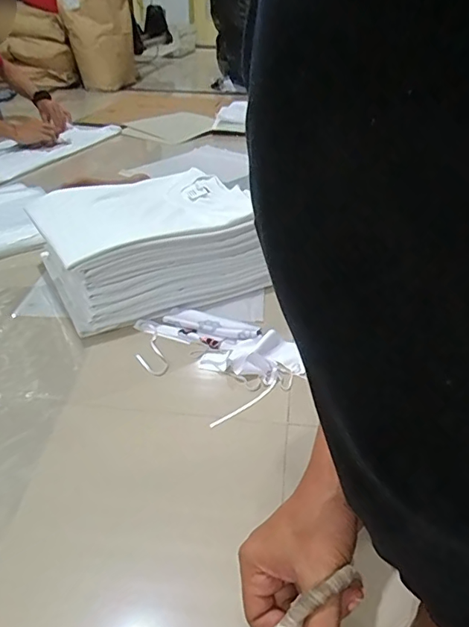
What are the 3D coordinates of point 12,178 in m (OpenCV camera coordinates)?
(-0.600, -0.363, 1.331)

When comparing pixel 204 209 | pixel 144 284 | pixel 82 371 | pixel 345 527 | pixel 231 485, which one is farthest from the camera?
pixel 204 209

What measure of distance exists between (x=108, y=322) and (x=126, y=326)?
0.030 meters

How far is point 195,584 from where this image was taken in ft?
1.413

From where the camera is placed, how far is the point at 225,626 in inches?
15.58

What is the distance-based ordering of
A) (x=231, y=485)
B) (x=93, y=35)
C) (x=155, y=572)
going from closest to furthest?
1. (x=155, y=572)
2. (x=231, y=485)
3. (x=93, y=35)

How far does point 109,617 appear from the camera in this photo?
410 millimetres

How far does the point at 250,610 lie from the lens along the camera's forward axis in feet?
1.212

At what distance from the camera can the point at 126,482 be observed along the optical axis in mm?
529

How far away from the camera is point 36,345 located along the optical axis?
70.9cm

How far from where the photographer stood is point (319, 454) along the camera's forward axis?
39.1 cm

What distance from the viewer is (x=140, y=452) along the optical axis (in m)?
0.559

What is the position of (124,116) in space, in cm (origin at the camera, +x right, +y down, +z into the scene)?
(-44.9, -80.3, 201.3)

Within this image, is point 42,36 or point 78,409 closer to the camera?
point 78,409

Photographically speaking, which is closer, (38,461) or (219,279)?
(38,461)

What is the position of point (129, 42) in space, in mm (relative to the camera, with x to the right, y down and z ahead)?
(-546, -1405, 2564)

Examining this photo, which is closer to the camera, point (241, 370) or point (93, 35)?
point (241, 370)

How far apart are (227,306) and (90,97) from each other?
2078mm

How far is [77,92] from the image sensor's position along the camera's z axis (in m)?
2.439

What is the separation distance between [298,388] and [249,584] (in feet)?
0.957

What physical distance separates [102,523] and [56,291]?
45.4cm

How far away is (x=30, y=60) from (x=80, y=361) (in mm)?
2177

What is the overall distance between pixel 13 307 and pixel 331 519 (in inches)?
24.71
